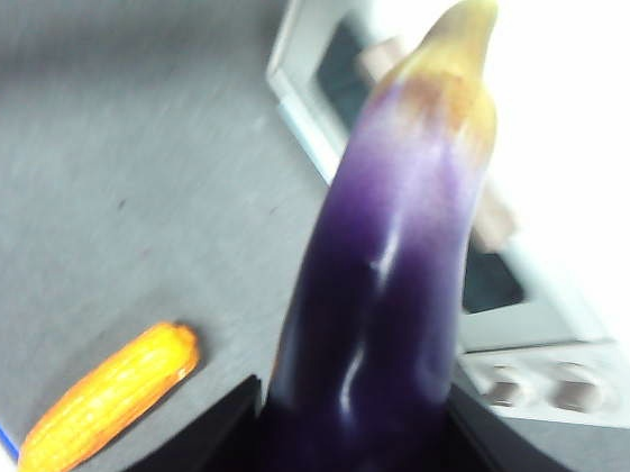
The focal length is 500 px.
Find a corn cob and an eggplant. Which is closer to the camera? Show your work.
Corn cob: at (108, 399), depth ≈ 33.5 cm
Eggplant: at (387, 281), depth ≈ 10.0 cm
Comparison: 10.0 < 33.5
Answer: eggplant
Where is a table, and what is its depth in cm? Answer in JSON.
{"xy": [108, 202], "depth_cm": 40.0}
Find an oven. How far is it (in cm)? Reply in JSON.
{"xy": [512, 327], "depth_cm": 35.7}
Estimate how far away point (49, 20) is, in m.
0.410
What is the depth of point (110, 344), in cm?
38.0
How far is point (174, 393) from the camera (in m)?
0.388
